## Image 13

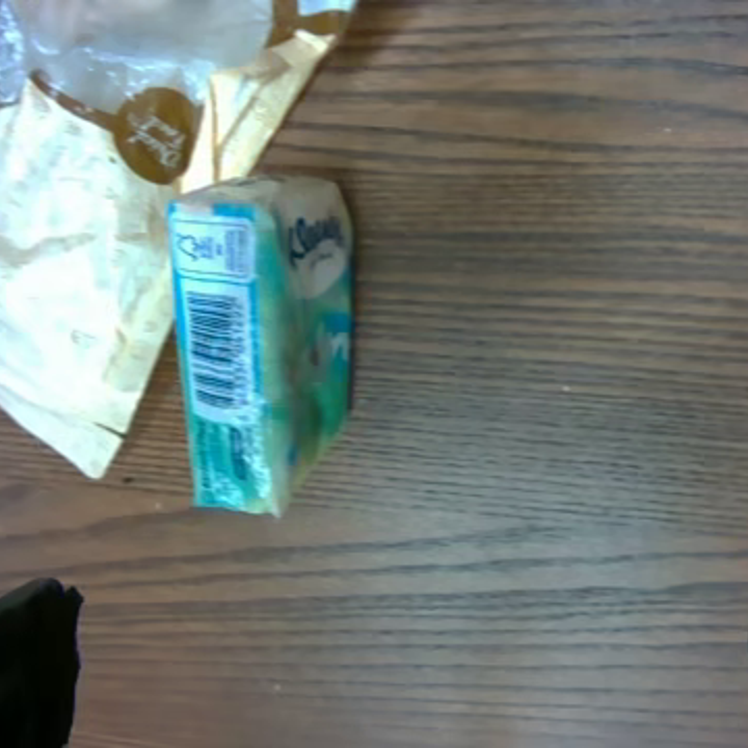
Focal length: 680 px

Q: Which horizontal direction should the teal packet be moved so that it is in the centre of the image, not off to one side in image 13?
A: right
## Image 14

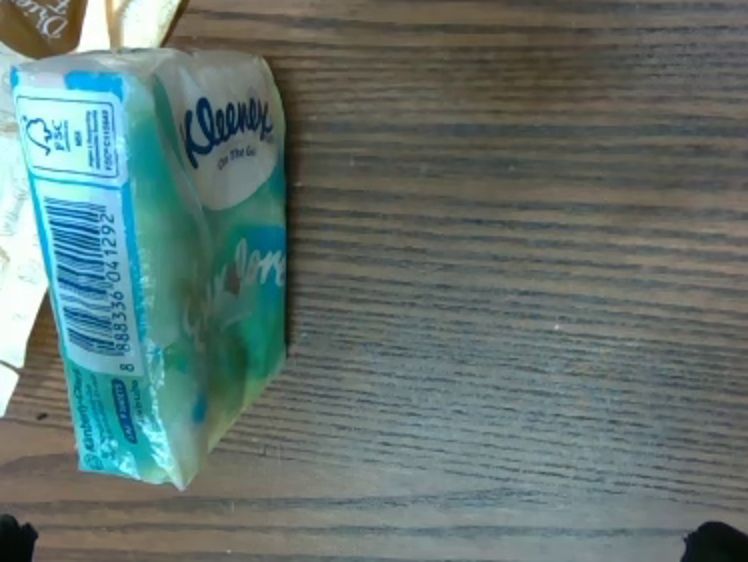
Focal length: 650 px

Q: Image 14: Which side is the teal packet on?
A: left
